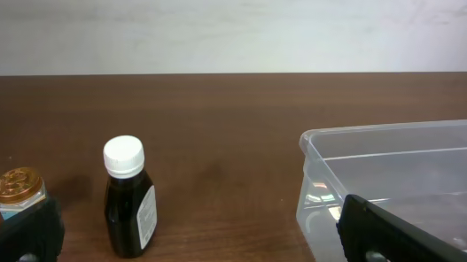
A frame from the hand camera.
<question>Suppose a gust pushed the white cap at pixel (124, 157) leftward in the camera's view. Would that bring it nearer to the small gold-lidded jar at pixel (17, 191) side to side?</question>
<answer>Yes</answer>
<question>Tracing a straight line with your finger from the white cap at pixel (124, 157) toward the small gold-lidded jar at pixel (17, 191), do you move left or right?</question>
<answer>Left</answer>
